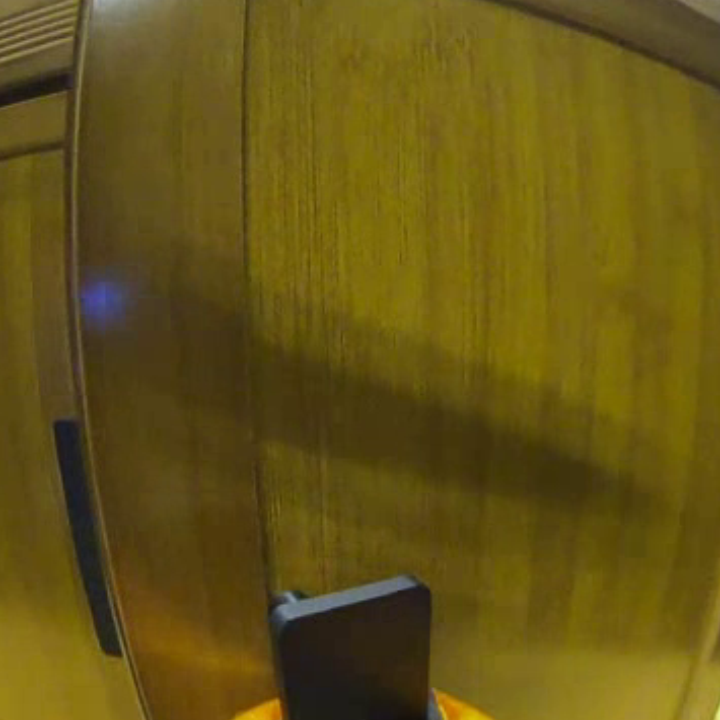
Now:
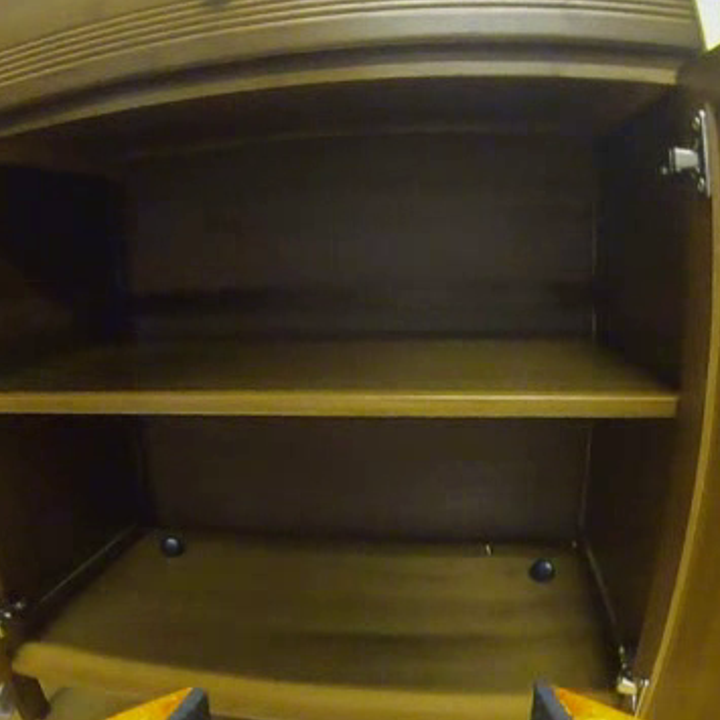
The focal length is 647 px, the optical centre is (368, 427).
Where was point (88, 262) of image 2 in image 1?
hidden
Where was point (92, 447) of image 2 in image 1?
hidden
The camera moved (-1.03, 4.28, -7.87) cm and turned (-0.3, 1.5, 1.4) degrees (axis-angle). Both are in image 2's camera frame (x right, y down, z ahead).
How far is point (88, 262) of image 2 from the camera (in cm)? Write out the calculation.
Same point in image 1: hidden, so can't triangulate
Estimated depth ≈ 64.5 cm
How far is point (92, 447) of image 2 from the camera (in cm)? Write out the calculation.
Same point in image 1: hidden, so can't triangulate
Estimated depth ≈ 69.6 cm
